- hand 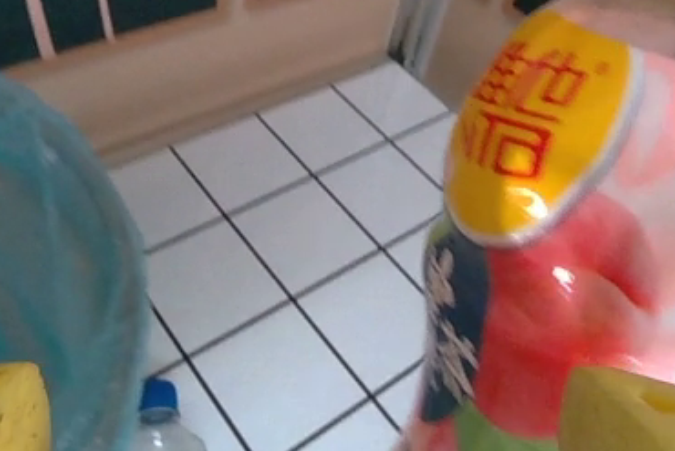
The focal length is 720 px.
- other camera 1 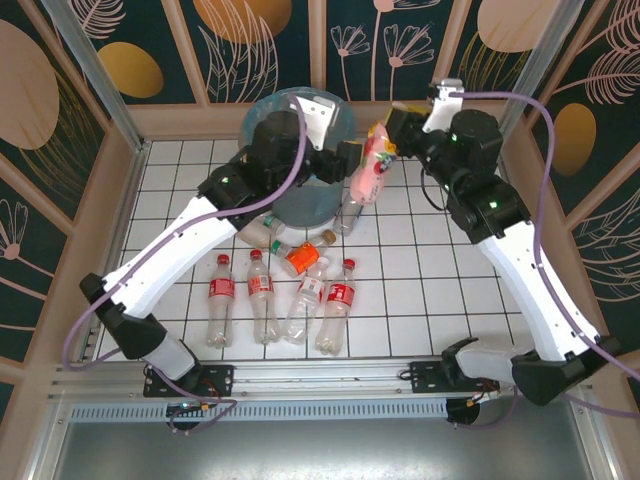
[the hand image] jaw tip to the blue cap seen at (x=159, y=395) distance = 0.414m.
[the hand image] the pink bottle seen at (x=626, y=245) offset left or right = Right by 0.050m.
